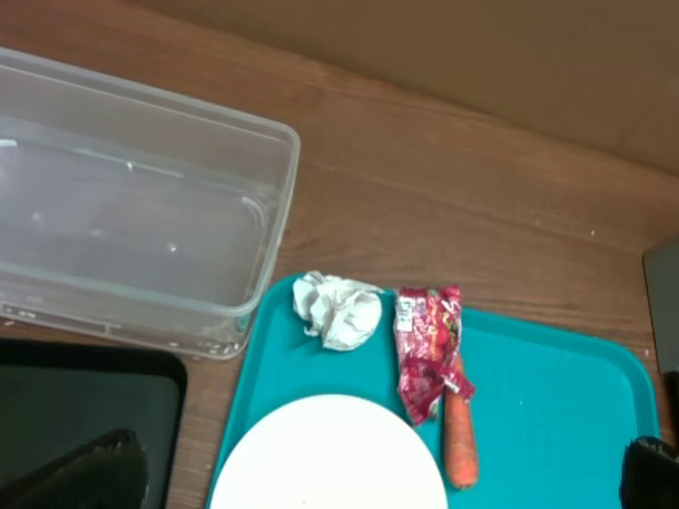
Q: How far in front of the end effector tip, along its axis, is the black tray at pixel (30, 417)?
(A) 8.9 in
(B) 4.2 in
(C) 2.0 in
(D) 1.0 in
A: (A) 8.9 in
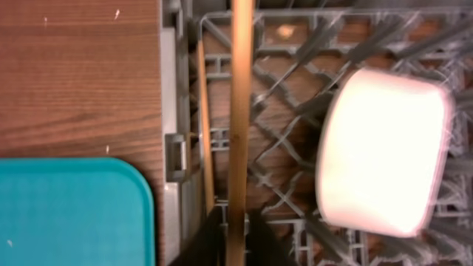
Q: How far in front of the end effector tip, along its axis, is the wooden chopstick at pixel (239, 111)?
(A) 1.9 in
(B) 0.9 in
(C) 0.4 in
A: (C) 0.4 in
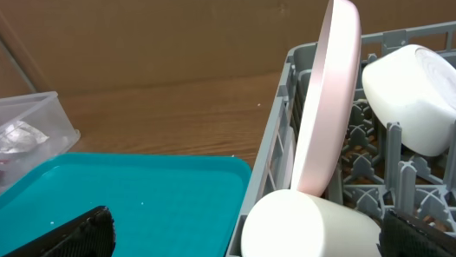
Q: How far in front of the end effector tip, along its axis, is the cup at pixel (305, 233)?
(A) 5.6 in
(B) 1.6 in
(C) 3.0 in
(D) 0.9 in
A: (B) 1.6 in
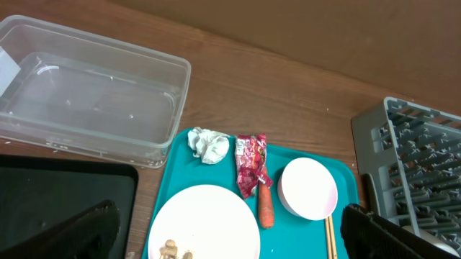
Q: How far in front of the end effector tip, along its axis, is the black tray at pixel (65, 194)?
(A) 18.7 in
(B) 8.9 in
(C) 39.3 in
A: (B) 8.9 in
